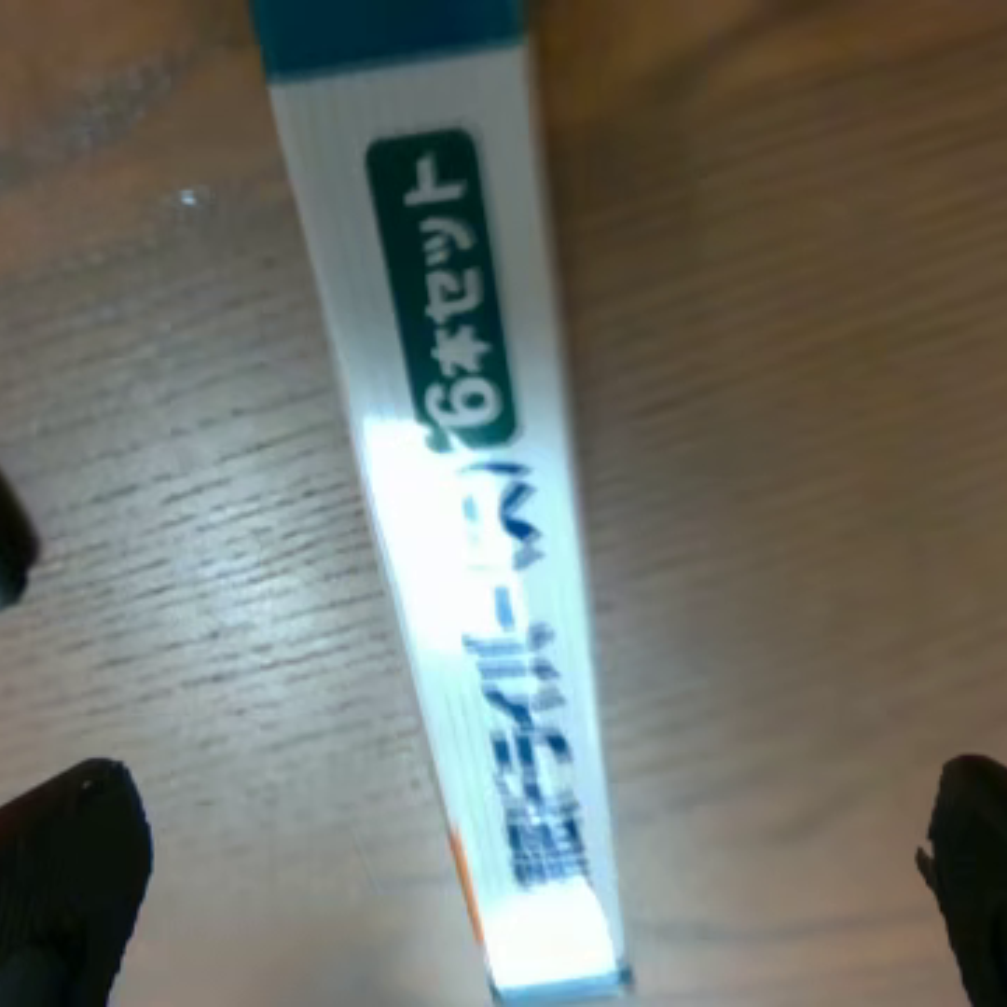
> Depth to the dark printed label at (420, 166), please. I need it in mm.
72 mm
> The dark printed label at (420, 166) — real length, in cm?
3 cm
